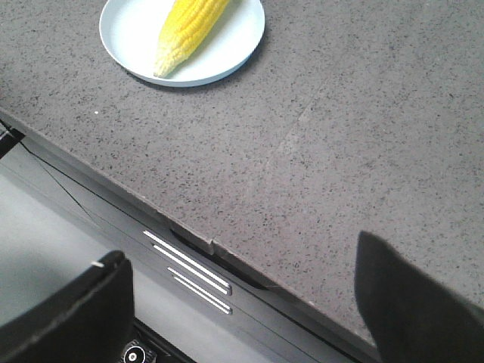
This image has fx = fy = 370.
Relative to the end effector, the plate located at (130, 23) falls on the left.
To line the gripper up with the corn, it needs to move 5.6cm to the left.
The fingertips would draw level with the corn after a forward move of 32.2cm.
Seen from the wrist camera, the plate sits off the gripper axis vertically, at 8.1cm up.
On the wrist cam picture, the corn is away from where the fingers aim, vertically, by 8.2cm up.
